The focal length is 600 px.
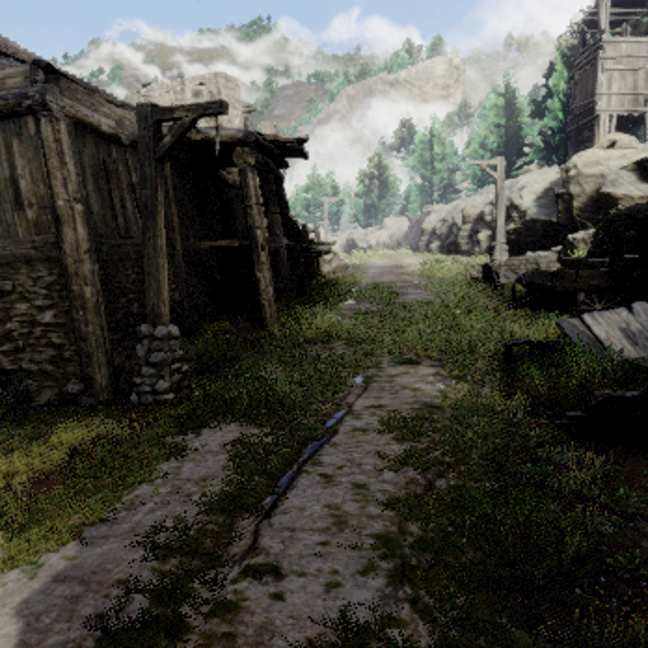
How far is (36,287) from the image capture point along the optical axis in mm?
10000

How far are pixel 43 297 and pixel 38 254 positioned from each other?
2.40ft

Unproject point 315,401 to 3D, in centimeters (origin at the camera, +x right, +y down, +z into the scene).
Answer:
(-16, 119, 906)

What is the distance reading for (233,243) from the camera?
14.9m

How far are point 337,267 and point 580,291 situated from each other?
13092 millimetres

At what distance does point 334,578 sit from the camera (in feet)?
15.1

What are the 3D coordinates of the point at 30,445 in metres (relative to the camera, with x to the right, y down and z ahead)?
(-4.06, 1.69, 7.93)

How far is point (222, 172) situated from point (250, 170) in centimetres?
605

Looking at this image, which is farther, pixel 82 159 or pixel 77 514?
pixel 82 159

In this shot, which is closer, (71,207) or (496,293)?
(71,207)

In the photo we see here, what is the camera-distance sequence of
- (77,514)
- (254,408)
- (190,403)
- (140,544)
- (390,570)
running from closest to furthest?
(390,570)
(140,544)
(77,514)
(254,408)
(190,403)

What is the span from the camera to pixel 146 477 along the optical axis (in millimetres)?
6393

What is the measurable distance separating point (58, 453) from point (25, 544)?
218cm

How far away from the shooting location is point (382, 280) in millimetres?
23061

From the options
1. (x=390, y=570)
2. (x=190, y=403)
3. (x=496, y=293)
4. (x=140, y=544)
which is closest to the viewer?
(x=390, y=570)

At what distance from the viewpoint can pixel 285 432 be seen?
296 inches

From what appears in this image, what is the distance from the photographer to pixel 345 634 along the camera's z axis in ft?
12.8

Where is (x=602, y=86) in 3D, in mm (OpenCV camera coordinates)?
(14855, -12731, 33473)

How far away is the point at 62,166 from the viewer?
9746 millimetres

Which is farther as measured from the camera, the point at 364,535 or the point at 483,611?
the point at 364,535

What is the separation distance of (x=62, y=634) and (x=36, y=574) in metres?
0.85

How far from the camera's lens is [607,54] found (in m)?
33.4

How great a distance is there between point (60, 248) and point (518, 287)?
14.2m
